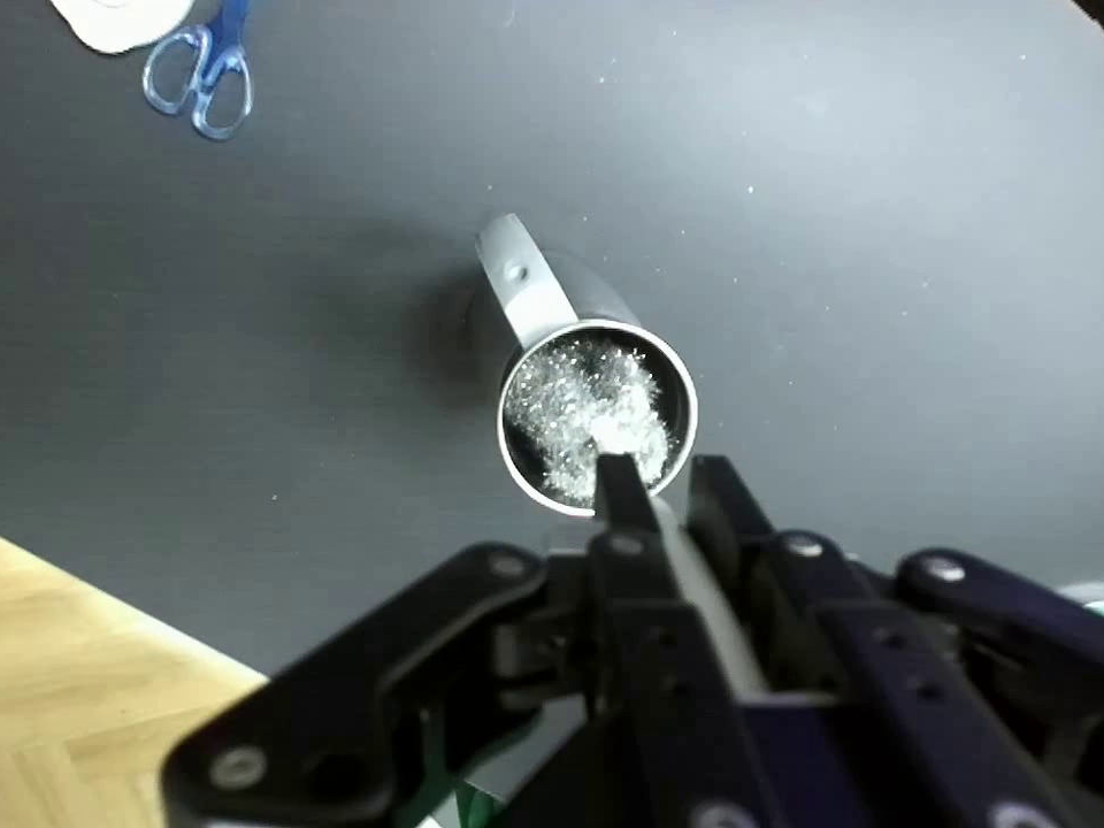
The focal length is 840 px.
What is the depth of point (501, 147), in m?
0.541
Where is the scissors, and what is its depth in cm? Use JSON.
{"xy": [213, 38], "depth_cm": 50.8}
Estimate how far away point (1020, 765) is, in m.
0.075
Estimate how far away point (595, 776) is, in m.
0.084
